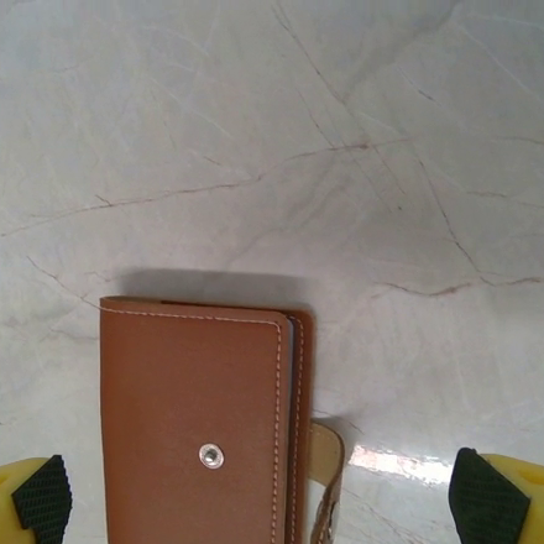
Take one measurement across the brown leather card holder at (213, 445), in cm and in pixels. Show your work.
Physical size ≈ 8.9 cm
Opposite edges: (103, 445), (343, 445)
Size in pixels = 343 - 103 = 240 px
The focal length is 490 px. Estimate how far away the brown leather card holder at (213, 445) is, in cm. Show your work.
Distance = focal length * physical size / size in pixels = 490 * 8.9 / 240 = 18.2 cm
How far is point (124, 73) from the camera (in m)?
0.177
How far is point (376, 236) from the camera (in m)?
0.159
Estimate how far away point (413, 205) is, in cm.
15.5
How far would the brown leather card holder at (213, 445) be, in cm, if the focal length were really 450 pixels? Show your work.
Distance = focal length * physical size / size in pixels = 450 * 8.9 / 240 = 16.7 cm
